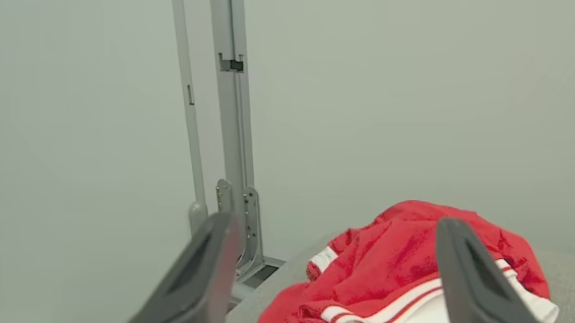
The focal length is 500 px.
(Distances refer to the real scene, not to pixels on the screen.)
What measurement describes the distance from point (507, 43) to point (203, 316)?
71.6 centimetres

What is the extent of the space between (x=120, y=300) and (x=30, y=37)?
413mm

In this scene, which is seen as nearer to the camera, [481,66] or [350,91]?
[481,66]

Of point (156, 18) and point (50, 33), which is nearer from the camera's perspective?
point (50, 33)

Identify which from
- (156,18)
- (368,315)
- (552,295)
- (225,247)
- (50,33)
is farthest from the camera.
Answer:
(156,18)

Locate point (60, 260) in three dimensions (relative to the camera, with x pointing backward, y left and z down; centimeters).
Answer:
(-69.2, 31.2, 13.7)

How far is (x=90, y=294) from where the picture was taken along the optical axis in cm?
74.6

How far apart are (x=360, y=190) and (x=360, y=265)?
0.559 meters

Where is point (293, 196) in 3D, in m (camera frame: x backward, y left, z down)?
(-0.946, -0.011, 0.067)

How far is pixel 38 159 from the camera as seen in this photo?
25.37 inches

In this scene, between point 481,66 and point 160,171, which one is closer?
point 481,66

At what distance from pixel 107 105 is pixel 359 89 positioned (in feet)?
1.258

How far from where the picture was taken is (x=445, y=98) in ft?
2.465

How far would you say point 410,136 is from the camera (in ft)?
2.612

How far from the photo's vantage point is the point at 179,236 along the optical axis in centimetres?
89.3

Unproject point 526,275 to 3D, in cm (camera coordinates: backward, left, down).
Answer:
(-32.9, -16.6, 7.9)

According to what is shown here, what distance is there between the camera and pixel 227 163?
0.984 metres

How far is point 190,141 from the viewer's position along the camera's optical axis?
2.892ft

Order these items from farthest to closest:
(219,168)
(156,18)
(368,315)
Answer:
(219,168) > (156,18) > (368,315)

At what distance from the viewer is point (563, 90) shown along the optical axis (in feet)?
2.189

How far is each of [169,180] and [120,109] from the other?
15.7cm

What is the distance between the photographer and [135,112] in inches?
30.26

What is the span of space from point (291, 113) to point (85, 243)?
398mm
